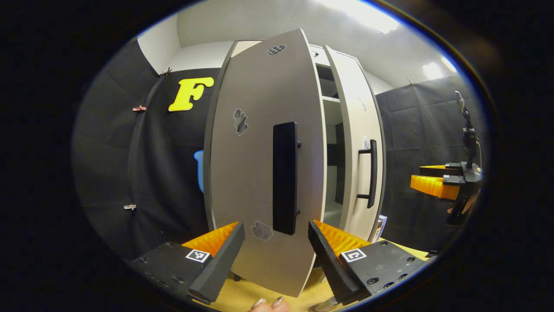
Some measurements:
Q1. depth check: point 188,163 vs point 226,164, which is farther
A1. point 188,163

Q2. Which sits closer to the camera, point 226,153 or point 177,170, in this frame?
A2. point 226,153

Q3. What's the length of the vector from point 226,164 to point 216,133?
A3. 3.5 inches

Q4. How far away from the viewer does point 249,186 sit?
A4. 8.8 inches

Q5. quick q: point 216,133 farther from cam than point 324,68? Reply YES or NO.
A5. NO

Q6. In three-dimensional space, how far apart are point 177,170 and point 249,186?
A6. 27.2 inches

